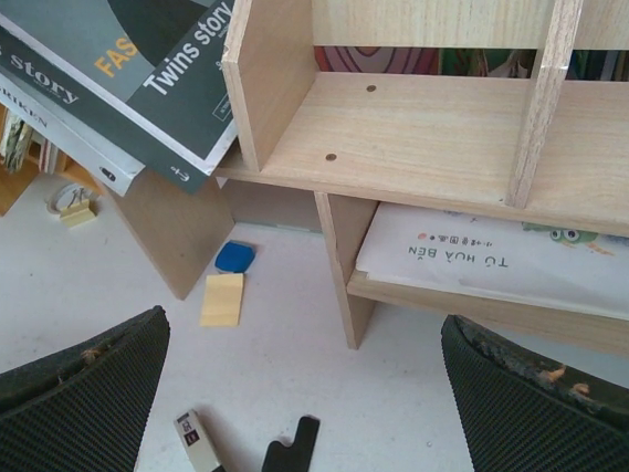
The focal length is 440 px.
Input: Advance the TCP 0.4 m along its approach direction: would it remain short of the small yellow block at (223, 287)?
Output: Nope.
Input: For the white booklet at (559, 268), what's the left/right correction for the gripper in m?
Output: Right by 0.205 m.
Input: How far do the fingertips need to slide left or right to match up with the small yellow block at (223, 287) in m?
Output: Left by 0.115 m.
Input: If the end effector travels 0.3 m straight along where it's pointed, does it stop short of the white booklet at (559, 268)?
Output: Nope.
